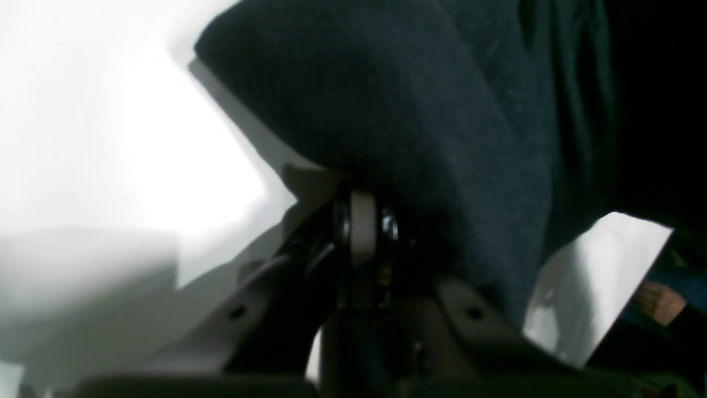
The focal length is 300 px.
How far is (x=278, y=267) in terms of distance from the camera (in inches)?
3.02

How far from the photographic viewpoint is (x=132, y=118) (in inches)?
3.30

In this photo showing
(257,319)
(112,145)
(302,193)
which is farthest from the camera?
(302,193)

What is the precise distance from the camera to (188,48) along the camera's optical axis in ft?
0.292

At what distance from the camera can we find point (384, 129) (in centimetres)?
9.2

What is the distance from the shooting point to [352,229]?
0.091 metres

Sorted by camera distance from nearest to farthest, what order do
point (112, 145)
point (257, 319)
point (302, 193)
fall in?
point (257, 319) < point (112, 145) < point (302, 193)

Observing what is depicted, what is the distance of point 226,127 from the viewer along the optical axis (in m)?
0.096

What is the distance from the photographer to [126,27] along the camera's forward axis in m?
0.081

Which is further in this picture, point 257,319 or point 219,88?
point 219,88

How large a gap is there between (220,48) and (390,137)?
57mm

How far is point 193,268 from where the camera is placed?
0.314 feet

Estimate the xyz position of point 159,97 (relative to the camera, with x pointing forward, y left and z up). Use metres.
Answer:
(0.087, 0.058, 0.031)

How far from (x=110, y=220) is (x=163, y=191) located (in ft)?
0.050

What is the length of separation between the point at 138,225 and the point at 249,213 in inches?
1.23

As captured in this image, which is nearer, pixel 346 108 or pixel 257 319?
pixel 257 319

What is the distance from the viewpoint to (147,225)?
0.088 metres

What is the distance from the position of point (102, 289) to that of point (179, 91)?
6.1 centimetres

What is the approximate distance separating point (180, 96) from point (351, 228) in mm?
64

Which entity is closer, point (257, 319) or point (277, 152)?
point (257, 319)

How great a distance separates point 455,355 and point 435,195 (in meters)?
0.050

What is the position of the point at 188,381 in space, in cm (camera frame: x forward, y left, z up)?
(4.0, 2.3, -2.4)

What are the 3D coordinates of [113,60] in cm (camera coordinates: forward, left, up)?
(8.0, 6.7, 3.8)
